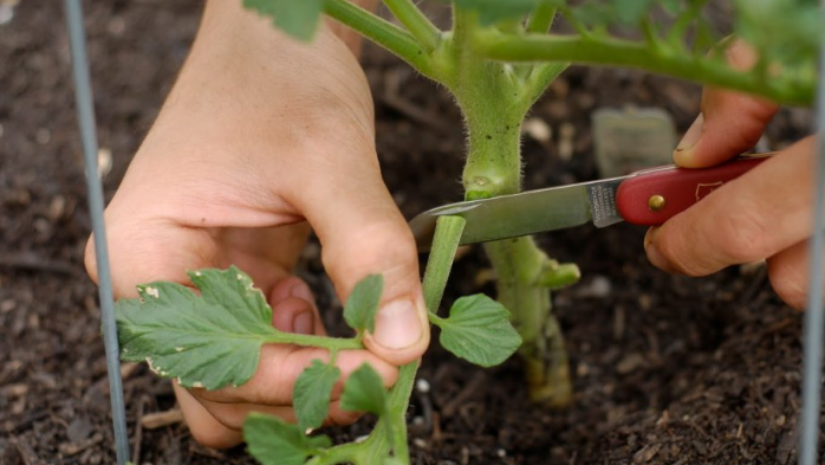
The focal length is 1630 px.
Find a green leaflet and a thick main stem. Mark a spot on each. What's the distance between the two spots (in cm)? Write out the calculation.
Green leaflet: pixel (197, 328), depth ≈ 47.8 cm
Thick main stem: pixel (519, 251), depth ≈ 58.9 cm
Difference across the image ≈ 9.9 cm
Depth difference = 58.9 − 47.8 = 11.1 cm
Total distance = √(difference across the image² + depth difference²) = √(9.9² + 11.1²) = 14.9 cm
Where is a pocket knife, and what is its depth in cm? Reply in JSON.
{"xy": [586, 204], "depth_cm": 54.5}
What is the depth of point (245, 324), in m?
0.481
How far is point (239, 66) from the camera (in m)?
0.584
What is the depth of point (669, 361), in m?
0.670
